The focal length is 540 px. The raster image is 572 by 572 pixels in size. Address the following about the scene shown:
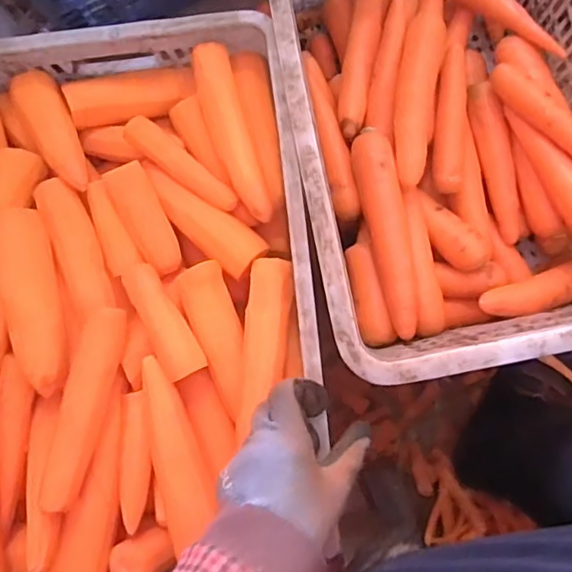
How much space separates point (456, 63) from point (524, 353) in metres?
0.353

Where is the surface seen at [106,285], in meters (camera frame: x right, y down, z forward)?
(-0.162, -0.007, 0.529)

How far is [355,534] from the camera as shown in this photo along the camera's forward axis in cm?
69.8

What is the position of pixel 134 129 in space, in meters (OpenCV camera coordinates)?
(-0.143, -0.153, 0.516)

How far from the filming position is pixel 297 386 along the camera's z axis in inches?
17.15

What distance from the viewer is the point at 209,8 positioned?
770mm

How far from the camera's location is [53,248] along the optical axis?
52.3cm

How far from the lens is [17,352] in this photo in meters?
0.516

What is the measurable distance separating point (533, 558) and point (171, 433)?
11.13 inches

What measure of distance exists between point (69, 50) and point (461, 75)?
0.429 meters

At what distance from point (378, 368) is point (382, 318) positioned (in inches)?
5.84

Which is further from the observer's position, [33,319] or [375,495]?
[375,495]

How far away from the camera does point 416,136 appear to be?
57.2 cm

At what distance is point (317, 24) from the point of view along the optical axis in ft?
2.397

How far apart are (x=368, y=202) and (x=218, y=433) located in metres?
0.272

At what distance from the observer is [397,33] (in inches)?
23.62

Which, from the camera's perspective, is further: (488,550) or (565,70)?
(565,70)

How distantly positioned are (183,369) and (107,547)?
0.154 meters

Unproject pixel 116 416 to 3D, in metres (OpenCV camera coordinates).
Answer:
(-0.142, 0.104, 0.516)

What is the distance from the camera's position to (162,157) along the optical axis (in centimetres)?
52.3

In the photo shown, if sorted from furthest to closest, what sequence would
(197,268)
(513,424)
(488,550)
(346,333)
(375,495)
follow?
(375,495), (513,424), (197,268), (346,333), (488,550)

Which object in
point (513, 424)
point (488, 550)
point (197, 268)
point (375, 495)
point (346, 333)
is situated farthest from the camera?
point (375, 495)
